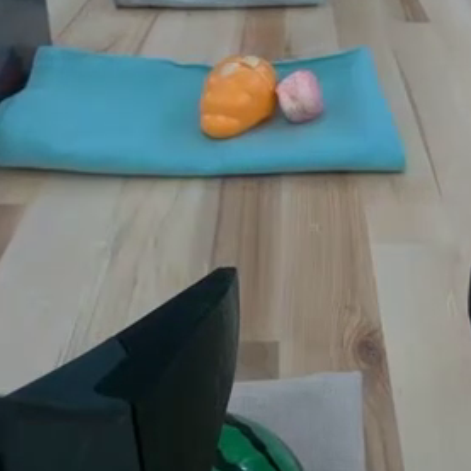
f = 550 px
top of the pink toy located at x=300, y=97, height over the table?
3.5cm
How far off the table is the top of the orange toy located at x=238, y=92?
4.1cm
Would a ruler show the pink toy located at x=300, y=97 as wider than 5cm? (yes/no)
No
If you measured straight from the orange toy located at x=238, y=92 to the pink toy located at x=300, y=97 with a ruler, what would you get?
3.7cm
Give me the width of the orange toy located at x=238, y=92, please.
4.4cm
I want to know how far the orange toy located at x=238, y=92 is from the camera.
32.3cm
